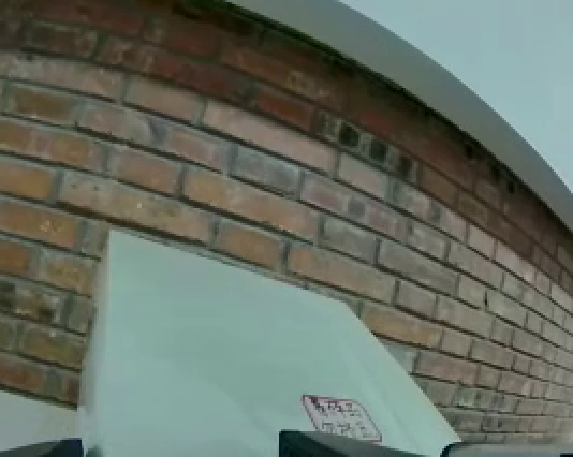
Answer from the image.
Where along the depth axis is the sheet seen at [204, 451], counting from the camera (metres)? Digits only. 0.085
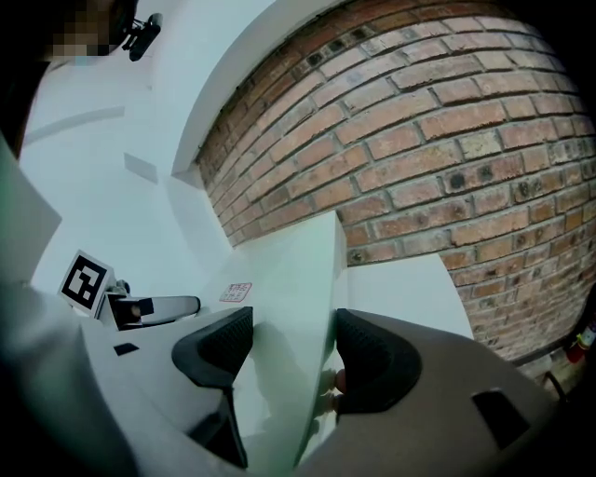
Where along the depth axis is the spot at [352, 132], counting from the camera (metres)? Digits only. 0.255
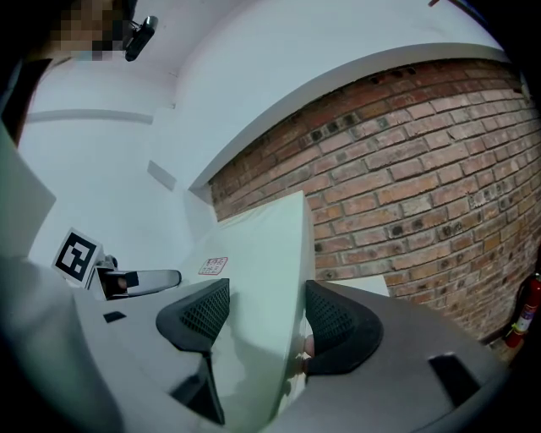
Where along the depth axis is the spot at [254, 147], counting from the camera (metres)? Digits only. 0.579
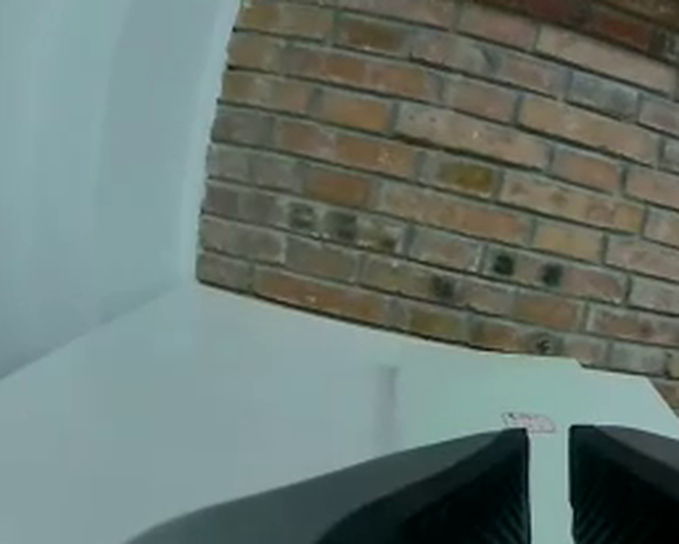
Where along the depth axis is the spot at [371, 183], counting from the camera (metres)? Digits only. 0.603
